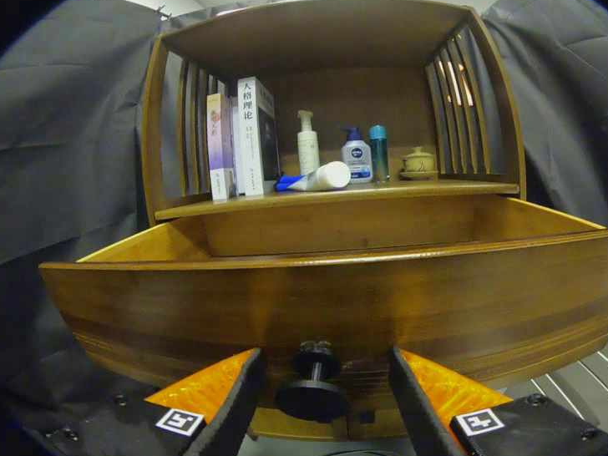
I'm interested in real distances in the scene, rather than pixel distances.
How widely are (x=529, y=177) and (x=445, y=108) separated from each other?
63.4cm

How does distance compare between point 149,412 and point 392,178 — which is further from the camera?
point 392,178

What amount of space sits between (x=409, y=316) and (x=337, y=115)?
0.628 m

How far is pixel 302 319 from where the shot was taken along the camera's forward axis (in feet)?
0.444

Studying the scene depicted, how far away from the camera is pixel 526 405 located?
0.049 m

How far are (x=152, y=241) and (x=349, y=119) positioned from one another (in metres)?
0.544

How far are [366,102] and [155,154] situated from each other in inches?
19.96

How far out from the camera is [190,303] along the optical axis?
0.143m

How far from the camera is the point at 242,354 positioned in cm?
13.3

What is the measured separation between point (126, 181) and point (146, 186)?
1.921 ft

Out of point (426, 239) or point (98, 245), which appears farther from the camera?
point (98, 245)

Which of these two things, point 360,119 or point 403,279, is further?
point 360,119

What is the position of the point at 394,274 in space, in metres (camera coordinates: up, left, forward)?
(-0.025, -0.043, 0.123)

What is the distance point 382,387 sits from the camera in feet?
0.455

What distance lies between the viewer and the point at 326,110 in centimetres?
63.1

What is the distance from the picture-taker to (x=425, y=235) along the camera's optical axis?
1.392 ft

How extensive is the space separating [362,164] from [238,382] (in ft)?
1.695

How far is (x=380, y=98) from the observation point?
1.982 ft

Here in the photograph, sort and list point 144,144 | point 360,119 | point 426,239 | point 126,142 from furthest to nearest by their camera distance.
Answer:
1. point 126,142
2. point 360,119
3. point 426,239
4. point 144,144

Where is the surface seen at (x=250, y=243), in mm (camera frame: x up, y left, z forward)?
(-30, 96, 477)

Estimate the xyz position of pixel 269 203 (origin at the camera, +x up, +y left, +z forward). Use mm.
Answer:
(36, 44, 344)

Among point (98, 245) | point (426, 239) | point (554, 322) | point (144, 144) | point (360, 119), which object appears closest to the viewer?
point (554, 322)

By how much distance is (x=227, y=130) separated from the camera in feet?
1.604
